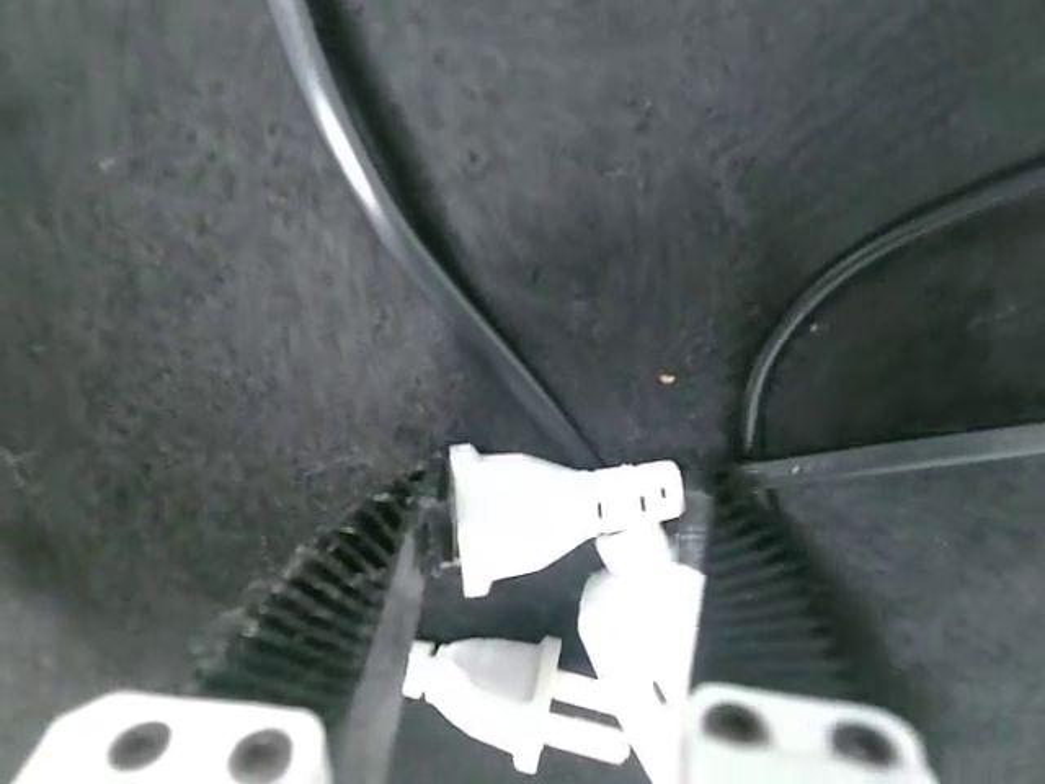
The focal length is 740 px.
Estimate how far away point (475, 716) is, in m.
0.137
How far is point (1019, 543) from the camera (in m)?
0.131
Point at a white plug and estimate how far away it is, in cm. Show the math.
Pixel: (524, 510)
Edge pixels: (456, 521), (682, 502)
Span in pixels = sqrt((682 - 456)^2 + (521 - 502)^2) = 227 px
True span ≈ 3.6 cm
Distance from the camera = focal length * true span / span in pixels = 740 * 3.6 / 227 = 11.7 cm
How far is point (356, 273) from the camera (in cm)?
11.0
